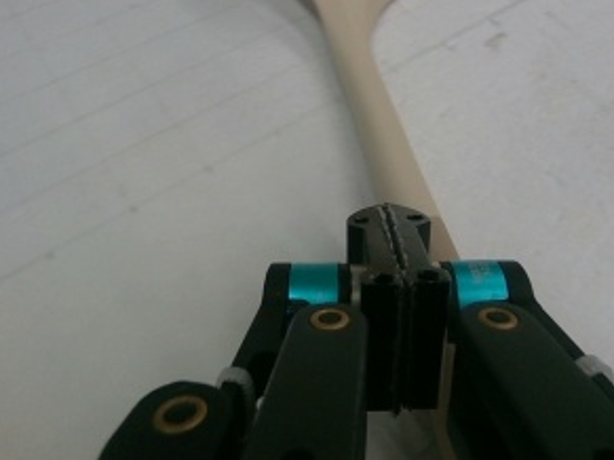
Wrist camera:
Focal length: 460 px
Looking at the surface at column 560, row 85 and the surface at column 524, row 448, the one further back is the surface at column 560, row 85.
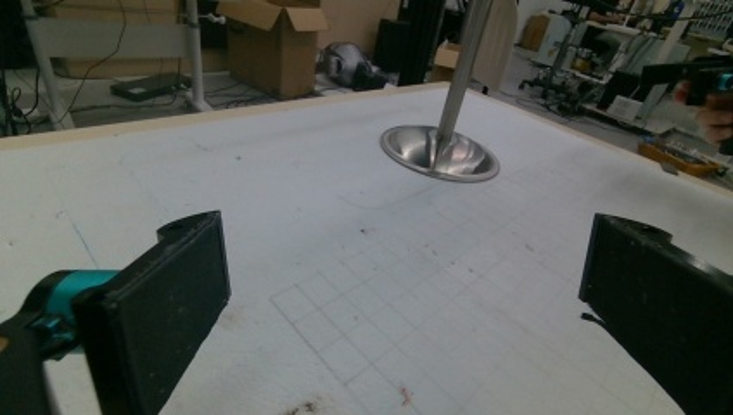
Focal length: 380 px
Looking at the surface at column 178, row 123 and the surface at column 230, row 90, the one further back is the surface at column 230, row 90.
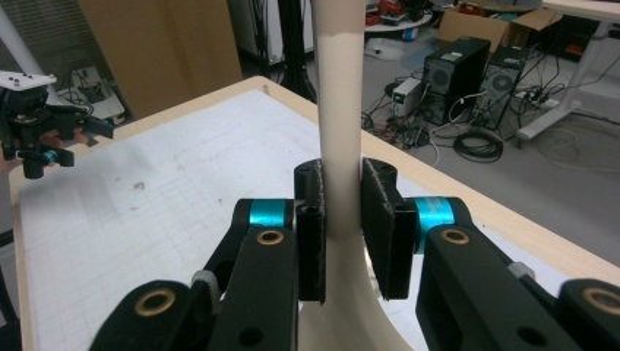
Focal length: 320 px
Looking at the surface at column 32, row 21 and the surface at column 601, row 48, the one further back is the surface at column 32, row 21.
